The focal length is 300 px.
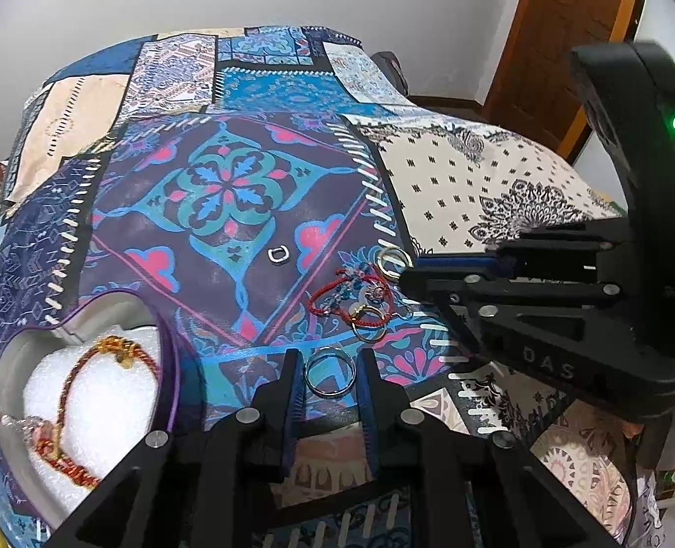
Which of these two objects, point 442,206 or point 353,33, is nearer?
point 442,206

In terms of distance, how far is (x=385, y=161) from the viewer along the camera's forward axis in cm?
20.3

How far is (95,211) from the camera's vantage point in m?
0.144

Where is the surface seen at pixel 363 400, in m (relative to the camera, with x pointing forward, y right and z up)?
(0.098, 0.009, -0.044)

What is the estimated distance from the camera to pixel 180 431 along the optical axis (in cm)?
8.0

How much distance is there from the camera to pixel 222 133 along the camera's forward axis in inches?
7.51

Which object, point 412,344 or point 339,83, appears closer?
point 412,344

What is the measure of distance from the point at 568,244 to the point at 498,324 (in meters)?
0.072

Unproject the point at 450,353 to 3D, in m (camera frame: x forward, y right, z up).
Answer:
(0.136, 0.055, -0.038)

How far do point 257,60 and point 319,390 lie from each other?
58.9 centimetres

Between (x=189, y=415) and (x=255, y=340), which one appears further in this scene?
(x=255, y=340)

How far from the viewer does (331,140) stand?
0.207 meters

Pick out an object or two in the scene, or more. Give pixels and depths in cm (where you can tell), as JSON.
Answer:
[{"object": "small silver link", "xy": [277, 254], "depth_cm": 15.6}, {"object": "heart box", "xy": [84, 399], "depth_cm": 7.5}, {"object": "silver ring", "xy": [331, 372]}, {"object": "quilt", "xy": [454, 188], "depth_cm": 21.8}]

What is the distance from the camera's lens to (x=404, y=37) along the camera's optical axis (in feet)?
4.029

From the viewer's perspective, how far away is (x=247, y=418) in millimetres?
74

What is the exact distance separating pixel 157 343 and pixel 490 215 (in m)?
0.232

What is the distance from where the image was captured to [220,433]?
0.067 m

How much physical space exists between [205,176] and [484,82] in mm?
2236
